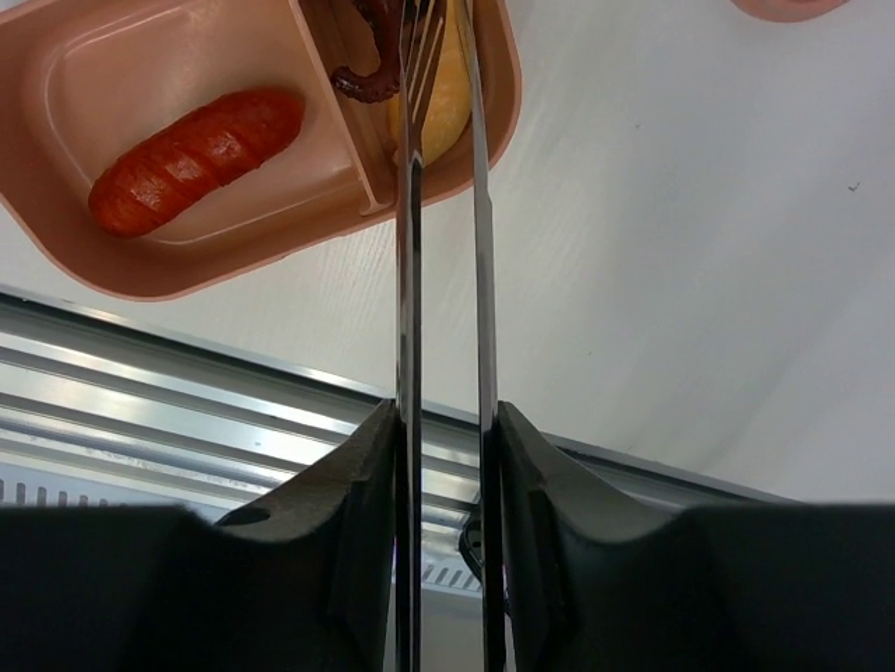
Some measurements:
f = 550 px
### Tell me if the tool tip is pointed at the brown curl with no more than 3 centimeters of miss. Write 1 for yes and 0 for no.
0

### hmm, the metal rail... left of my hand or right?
left

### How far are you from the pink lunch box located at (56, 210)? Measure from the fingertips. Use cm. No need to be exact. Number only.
18

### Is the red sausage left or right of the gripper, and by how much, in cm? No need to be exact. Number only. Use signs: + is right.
-9

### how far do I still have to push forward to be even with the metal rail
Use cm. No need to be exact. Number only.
8

